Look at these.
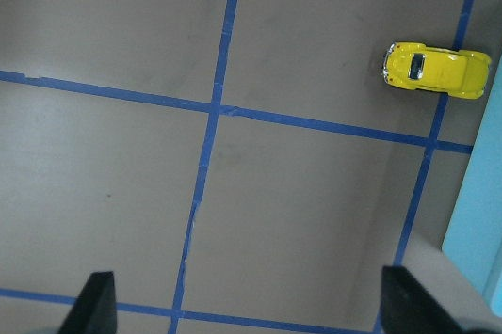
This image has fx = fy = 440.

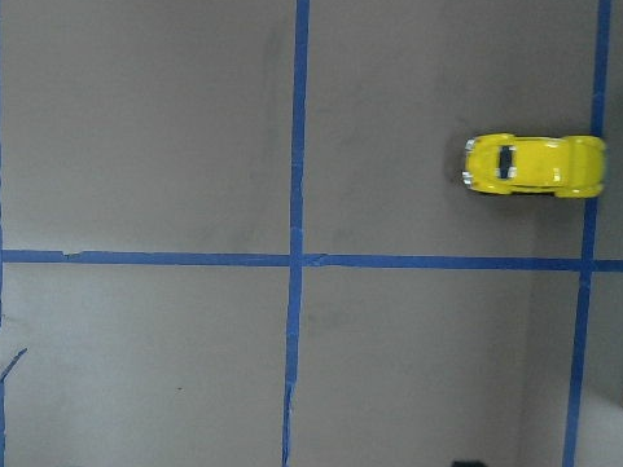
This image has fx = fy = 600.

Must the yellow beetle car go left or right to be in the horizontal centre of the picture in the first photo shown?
left

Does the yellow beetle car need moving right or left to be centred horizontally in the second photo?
left

